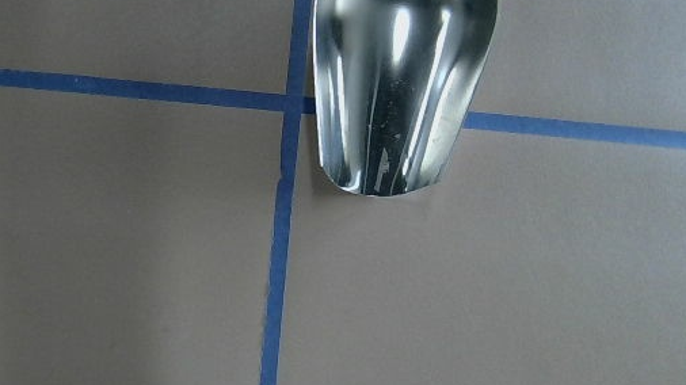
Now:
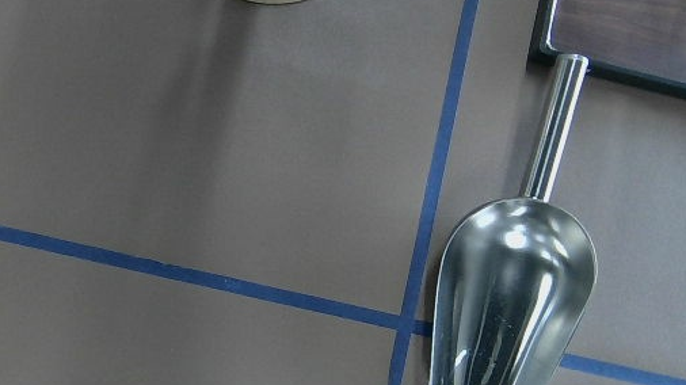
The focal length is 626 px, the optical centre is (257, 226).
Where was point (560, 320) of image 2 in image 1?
[462, 68]
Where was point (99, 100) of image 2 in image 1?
out of view
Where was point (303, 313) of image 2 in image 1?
[171, 107]
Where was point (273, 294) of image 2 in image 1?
[133, 89]
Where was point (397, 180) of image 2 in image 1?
out of view
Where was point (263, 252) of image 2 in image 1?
[114, 41]
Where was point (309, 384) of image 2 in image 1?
[190, 186]
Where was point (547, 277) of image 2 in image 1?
[442, 18]
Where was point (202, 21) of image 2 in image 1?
out of view
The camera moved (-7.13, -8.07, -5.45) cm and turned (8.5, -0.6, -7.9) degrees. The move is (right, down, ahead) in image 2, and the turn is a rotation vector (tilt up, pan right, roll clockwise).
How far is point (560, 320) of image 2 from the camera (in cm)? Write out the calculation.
Same point in image 1: (462, 68)
Lens distortion: small
Without the rotation = (462, 68) rotated by (-8.5, 0.6, 7.9) degrees = (478, 192)
Shift in y = 192 - 320 = -128 px
Pixels from centre = 192 - 226 = -34 px
Depth = (focal length * move down - pixels from centre * move ahead) / shift = (626 * (-8.07) - (-34) * (-5.45)) / (-128) = (-5051.82 - 185.3) / (-128) = -5237.12 / (-128) = 40.9 cm
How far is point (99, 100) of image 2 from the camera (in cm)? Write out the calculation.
Same point in image 1: out of view, so can't triangulate
Depth by eye: about 43.5 cm
